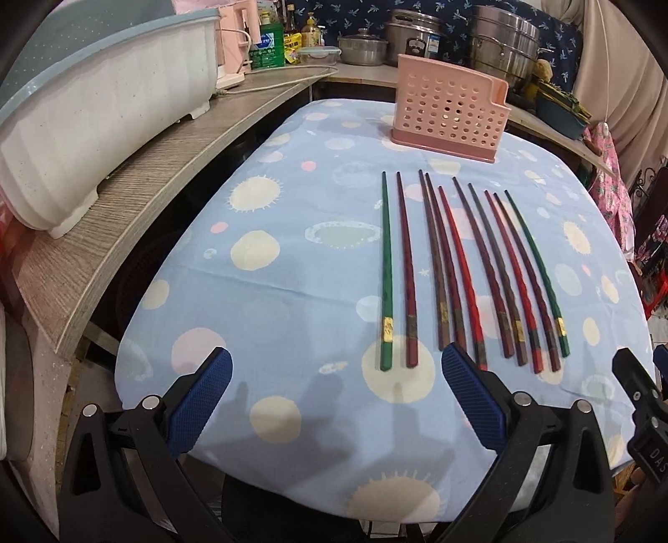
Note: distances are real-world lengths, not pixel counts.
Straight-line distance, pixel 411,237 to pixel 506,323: 12.3 cm.
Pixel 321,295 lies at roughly 20.6 cm from the camera.
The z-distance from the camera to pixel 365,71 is 64.1 cm.
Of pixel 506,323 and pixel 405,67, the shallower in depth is pixel 506,323.
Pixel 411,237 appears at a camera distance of 24.4 cm.
